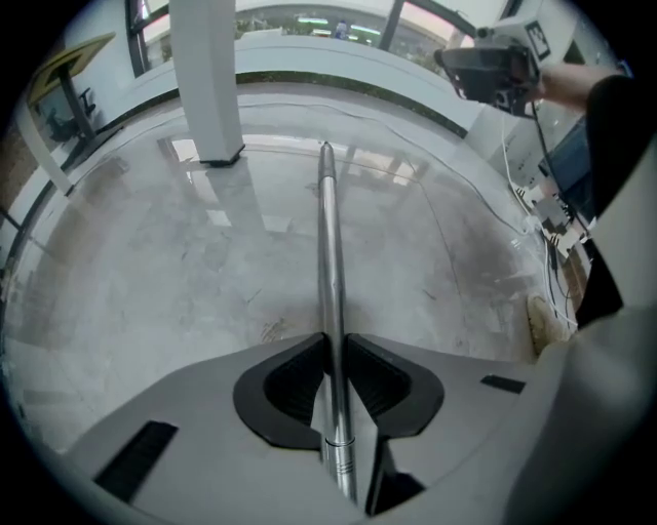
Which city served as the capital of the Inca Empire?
Cusco served as the capital of the Inca Empire.
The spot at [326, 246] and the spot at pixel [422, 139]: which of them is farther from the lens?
The spot at pixel [422, 139]
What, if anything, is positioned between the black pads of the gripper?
A long, shiny, silver-coloured rod is between the black pads.
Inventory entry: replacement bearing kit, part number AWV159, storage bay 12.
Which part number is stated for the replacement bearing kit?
AWV159
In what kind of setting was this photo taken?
It was taken indoors, in a room with a shiny, pale floor and large windows.
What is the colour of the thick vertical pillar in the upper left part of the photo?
White
